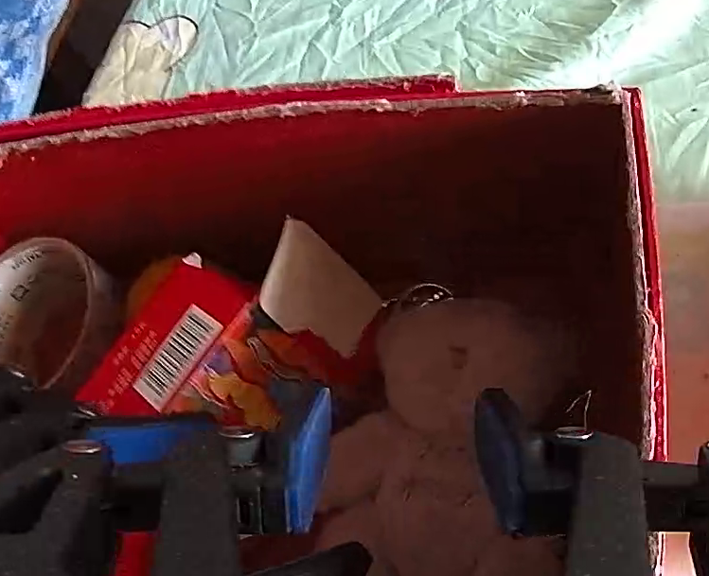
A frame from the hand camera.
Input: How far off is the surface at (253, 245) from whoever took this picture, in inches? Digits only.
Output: 10.9
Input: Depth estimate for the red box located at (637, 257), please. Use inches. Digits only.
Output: 6.0
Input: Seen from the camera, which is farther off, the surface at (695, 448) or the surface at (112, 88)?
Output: surface at (112, 88)
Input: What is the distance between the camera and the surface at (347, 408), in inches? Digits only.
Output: 10.0
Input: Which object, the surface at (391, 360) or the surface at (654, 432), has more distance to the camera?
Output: surface at (391, 360)
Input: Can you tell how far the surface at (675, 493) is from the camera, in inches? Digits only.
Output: 3.4
